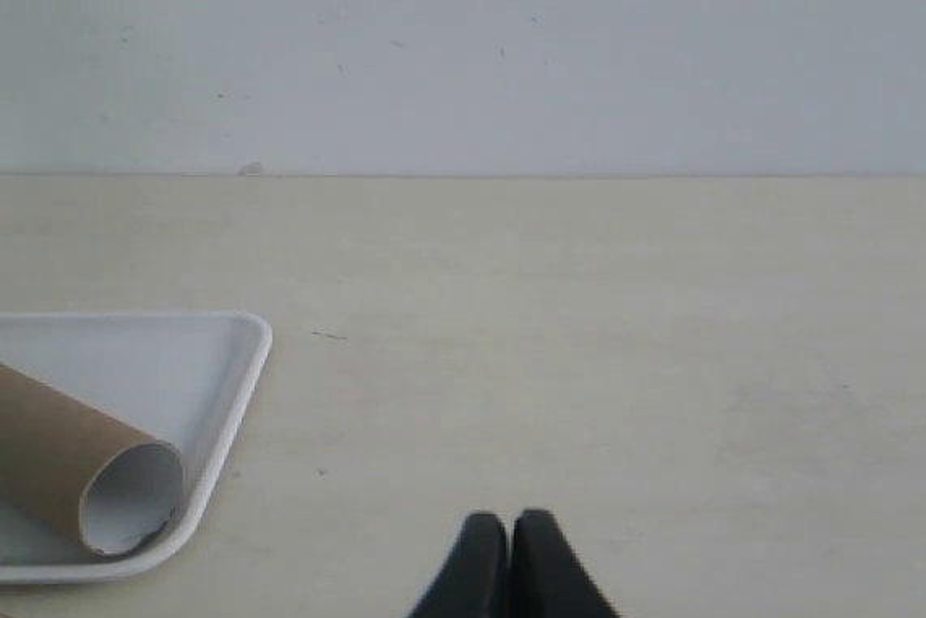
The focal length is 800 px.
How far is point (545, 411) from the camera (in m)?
0.416
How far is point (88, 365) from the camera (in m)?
0.449
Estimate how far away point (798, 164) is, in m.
0.650
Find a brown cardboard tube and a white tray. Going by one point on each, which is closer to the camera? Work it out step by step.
Brown cardboard tube: at (81, 471), depth ~ 31.9 cm
White tray: at (174, 373), depth ~ 44.2 cm
Depths: 31.9 < 44.2
Closer to the camera: brown cardboard tube
